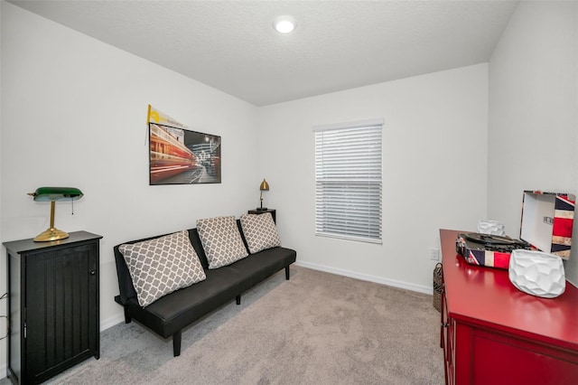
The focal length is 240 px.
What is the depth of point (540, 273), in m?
0.853
